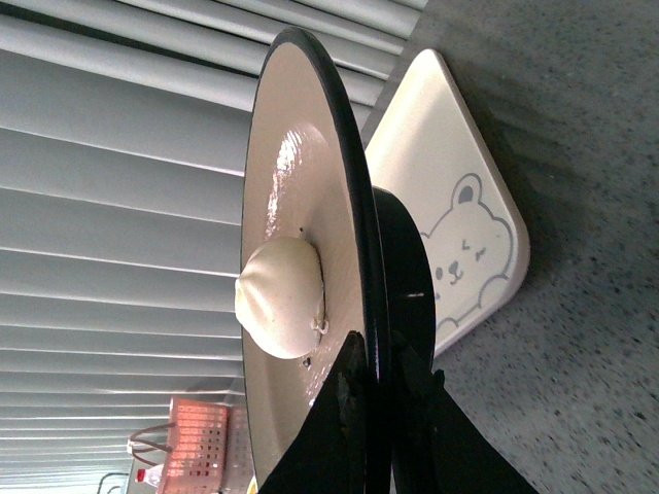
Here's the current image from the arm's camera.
(1) distance from camera to pixel x=462, y=120? Tell me briefly.
Solution: The depth is 28.8 cm.
(2) Does pixel x=261, y=359 lie beyond 10 cm of the camera?
Solution: yes
(3) which one is more distant pixel x=160, y=81 or pixel x=331, y=376
Tell me briefly.
Solution: Pixel x=160, y=81, it's more distant.
(4) Identify whichever of pixel x=320, y=355 and pixel x=21, y=111 lies farther from the camera. Tell me briefly.
Solution: The more distant is pixel x=21, y=111.
(5) How far is pixel x=366, y=132 from where the picture was taken? Tell me briefly.
Solution: Around 49.6 cm.
(6) Measure pixel x=21, y=111 to pixel x=462, y=120, straight line. Tell me briefly.
Solution: Roughly 49.0 cm.
